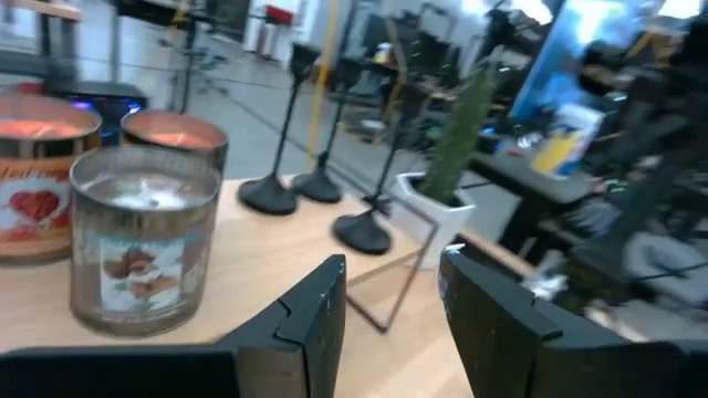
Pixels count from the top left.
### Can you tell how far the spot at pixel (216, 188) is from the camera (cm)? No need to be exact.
The range from the camera to the spot at pixel (216, 188) is 22 cm.

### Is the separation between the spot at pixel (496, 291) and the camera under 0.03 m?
No.

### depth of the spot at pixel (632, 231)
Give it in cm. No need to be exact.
The spot at pixel (632, 231) appears at a camera distance of 57 cm.

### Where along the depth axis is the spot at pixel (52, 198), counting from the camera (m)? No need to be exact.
The depth of the spot at pixel (52, 198) is 0.22 m.

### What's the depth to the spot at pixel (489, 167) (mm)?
The spot at pixel (489, 167) is at a depth of 1090 mm.

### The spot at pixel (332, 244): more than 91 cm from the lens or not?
No.

